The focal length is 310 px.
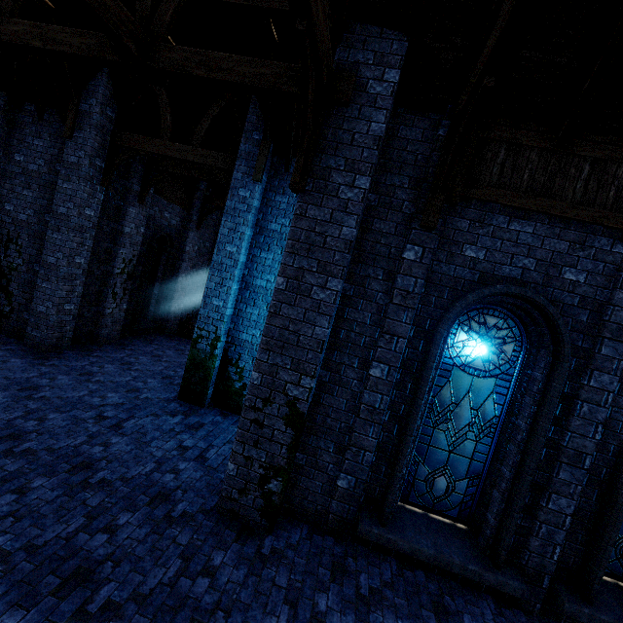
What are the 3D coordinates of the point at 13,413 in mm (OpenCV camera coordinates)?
(-5911, 2016, 6172)

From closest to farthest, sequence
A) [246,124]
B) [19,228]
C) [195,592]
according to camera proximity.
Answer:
1. [195,592]
2. [246,124]
3. [19,228]

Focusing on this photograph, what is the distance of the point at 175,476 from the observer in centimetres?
565

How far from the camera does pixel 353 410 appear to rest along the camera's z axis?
518 centimetres

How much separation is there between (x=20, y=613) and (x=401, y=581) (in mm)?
4700

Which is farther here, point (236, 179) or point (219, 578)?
point (236, 179)

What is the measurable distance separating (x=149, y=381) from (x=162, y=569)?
20.6 ft

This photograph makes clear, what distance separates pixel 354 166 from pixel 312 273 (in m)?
1.67

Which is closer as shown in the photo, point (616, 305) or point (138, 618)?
point (138, 618)

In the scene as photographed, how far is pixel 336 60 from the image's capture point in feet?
15.1

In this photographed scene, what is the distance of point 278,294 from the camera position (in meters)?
4.82

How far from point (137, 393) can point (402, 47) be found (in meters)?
9.30

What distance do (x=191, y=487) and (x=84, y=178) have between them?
895 centimetres

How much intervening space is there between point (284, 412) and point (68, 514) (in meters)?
3.27

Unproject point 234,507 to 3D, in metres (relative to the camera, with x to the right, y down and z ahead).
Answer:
(-1.25, 3.16, 5.02)

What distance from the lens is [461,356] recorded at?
5.26m

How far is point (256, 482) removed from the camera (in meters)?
4.95

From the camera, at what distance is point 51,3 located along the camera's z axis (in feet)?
25.0

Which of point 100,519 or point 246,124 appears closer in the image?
point 100,519

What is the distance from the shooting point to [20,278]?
970cm

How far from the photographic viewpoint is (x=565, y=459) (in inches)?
183

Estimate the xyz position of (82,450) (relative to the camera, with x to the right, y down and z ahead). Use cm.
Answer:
(-417, 253, 567)

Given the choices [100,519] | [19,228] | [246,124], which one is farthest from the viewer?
[19,228]
